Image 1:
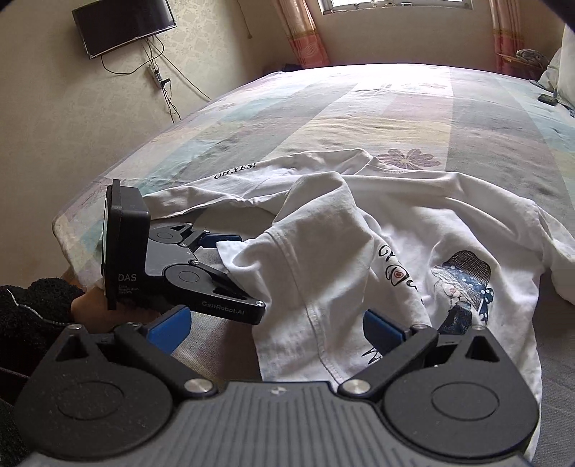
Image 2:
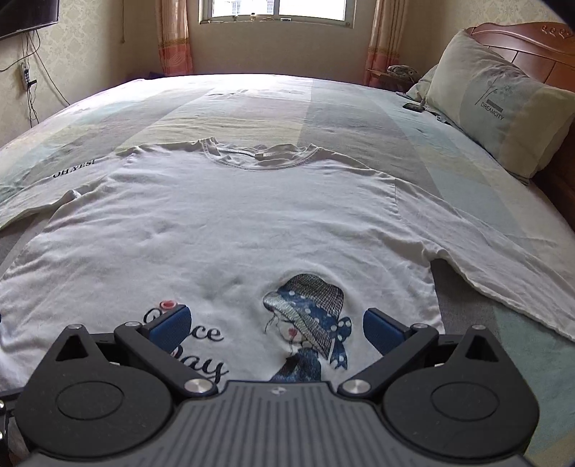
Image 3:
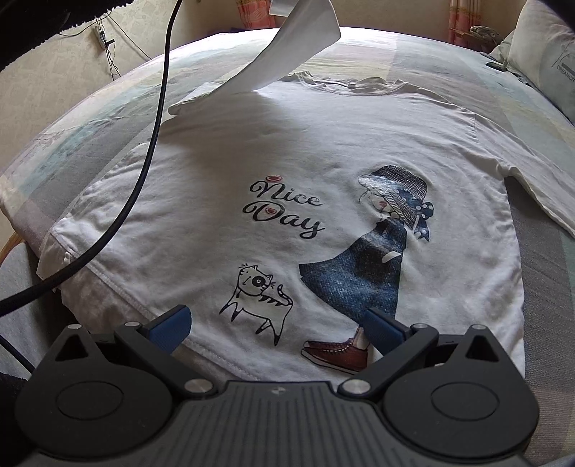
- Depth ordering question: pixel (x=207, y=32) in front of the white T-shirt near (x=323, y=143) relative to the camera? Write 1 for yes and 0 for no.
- 0
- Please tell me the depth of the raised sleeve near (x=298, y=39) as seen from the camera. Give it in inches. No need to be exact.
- 10 inches
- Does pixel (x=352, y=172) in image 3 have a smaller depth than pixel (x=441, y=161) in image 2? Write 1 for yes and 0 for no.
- 1
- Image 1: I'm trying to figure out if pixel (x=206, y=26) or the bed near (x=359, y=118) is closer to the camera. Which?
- the bed near (x=359, y=118)
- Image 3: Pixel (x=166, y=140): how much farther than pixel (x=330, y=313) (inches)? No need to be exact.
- 7 inches
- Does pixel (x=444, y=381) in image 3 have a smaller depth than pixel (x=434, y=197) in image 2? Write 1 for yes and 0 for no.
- 1
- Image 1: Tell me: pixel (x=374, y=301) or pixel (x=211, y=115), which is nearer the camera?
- pixel (x=374, y=301)
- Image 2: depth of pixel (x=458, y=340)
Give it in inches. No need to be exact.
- 3 inches
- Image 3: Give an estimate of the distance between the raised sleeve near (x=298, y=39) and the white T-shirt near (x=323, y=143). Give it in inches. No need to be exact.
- 6 inches
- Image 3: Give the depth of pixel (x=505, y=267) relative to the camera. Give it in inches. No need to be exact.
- 6 inches
